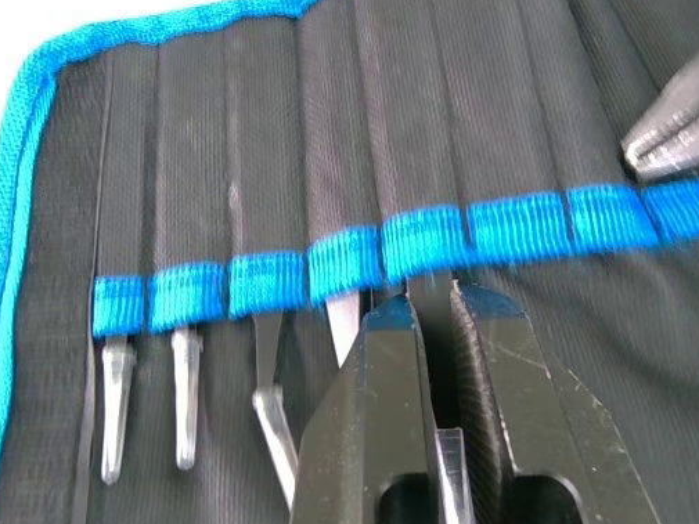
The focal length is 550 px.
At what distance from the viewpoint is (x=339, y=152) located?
12.4 cm

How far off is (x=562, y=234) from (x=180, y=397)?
8.3 cm

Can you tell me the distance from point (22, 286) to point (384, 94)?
95 millimetres

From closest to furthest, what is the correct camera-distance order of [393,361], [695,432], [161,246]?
[393,361] → [695,432] → [161,246]

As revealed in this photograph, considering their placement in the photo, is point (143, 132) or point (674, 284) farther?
point (143, 132)

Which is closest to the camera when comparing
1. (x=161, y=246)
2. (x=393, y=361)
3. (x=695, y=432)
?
(x=393, y=361)

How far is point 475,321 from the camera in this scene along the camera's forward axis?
0.075 m

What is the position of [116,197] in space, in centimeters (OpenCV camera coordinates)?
(-5.5, -1.5, 13.1)

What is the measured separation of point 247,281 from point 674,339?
3.37 inches

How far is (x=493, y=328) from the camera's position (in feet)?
0.240

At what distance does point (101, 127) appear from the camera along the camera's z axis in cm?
14.0

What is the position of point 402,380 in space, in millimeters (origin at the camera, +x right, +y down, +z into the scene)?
(7, 15, 67)

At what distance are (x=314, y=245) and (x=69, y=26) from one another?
9.8cm

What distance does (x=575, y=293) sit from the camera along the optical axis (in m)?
0.104

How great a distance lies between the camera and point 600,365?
3.95 inches

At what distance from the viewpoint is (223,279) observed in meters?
0.117

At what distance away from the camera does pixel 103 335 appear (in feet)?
0.398

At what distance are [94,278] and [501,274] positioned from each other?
8.9 cm

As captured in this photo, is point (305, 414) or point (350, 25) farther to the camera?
point (350, 25)

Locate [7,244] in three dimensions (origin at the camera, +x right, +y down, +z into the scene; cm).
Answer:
(-8.0, -0.4, 13.2)

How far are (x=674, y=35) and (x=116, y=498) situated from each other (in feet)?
0.535

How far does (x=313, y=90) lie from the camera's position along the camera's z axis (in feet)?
0.438

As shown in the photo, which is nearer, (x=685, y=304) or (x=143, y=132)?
(x=685, y=304)
